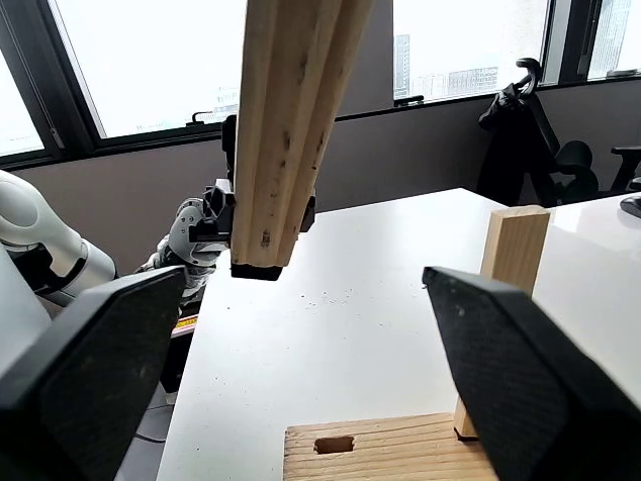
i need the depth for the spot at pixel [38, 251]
approximately 349 millimetres
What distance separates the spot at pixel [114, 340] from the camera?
approximately 63 millimetres
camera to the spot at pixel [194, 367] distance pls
approximately 430 millimetres
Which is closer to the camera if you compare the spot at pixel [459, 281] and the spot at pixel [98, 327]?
the spot at pixel [98, 327]
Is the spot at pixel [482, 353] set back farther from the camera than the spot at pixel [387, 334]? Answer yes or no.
no
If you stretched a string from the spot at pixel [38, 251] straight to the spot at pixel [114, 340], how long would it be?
approximately 403 millimetres
